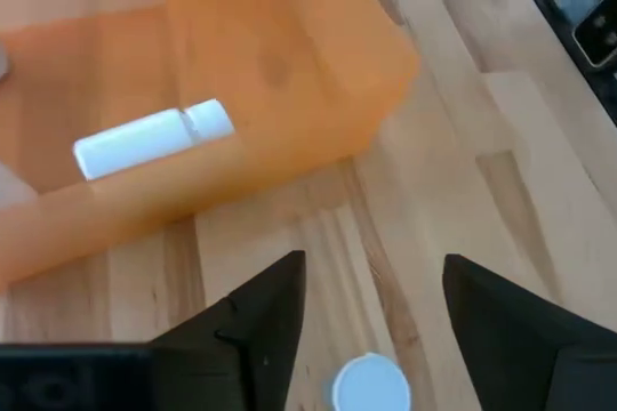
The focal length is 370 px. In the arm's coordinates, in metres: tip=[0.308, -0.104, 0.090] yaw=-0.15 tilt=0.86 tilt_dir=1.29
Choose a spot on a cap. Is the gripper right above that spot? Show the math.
Cap: pixel (370, 383)
Where the gripper would land: (340, 332)
Offset right in the picture ≈ 0.004 m
Offset up in the picture ≈ -0.028 m
Picture right, in the arm's axes = (cos(yaw), sin(yaw)) = (cos(-0.15), sin(-0.15)) = (0.989, -0.149)
Picture up, in the arm's axes = (-sin(yaw), cos(yaw)) = (0.149, 0.989)
Move = offset right * picture right + offset up * picture up = 0.004 * (0.989, -0.149) + (-0.028) * (0.149, 0.989) = (0.000, -0.028) m
Target = tip + move = (0.308, -0.104) + (0.000, -0.028) = (0.308, -0.132) m
Length of the move = sqrt(0.000^2 + (-0.028)^2) = 0.028 m
Lined up (within 0.02 m)? 0.028 >= 0.02, so no
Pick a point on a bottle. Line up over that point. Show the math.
Bottle: pixel (159, 135)
Where the gripper would land: (340, 332)
Offset right in the picture ≈ -0.094 m
Offset up in the picture ≈ 0.080 m
Picture right, in the arm's axes = (cos(yaw), sin(yaw)) = (cos(-0.15), sin(-0.15)) = (0.989, -0.149)
Picture up, in the arm's axes = (-sin(yaw), cos(yaw)) = (0.149, 0.989)
Move = offset right * picture right + offset up * picture up = -0.094 * (0.989, -0.149) + 0.080 * (0.149, 0.989) = (-0.081, 0.093) m
Target = tip + move = (0.308, -0.104) + (-0.081, 0.093) = (0.227, -0.011) m
Length of the move = sqrt((-0.081)^2 + 0.093^2) = 0.123 m
Already lined up (within 0.02 m)? 0.123 >= 0.02, so no
